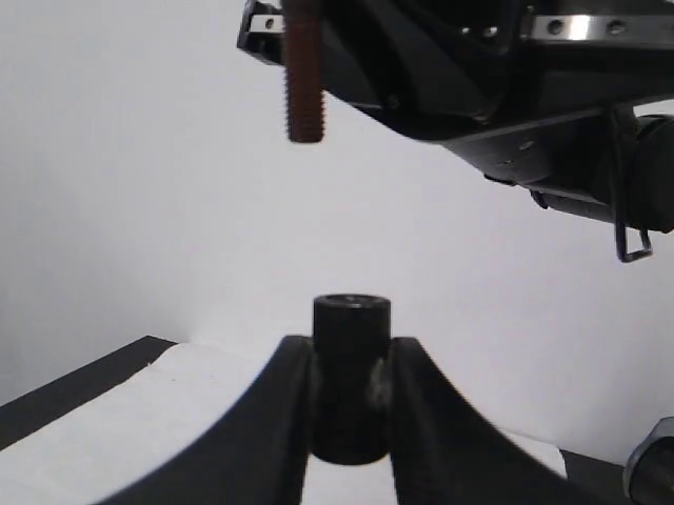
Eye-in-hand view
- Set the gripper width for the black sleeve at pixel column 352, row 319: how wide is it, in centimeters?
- 1.5 centimeters
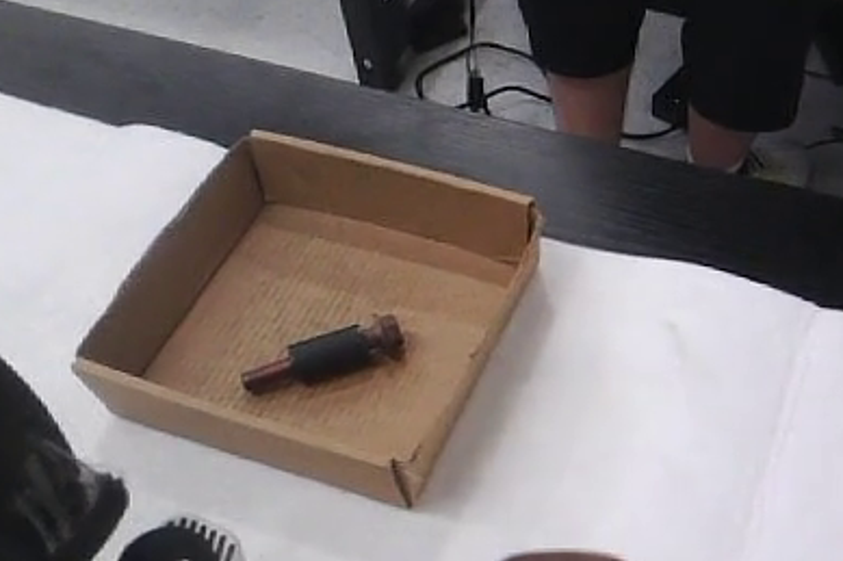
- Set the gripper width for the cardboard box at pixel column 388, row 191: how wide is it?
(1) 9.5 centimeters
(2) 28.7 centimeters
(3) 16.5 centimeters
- 3
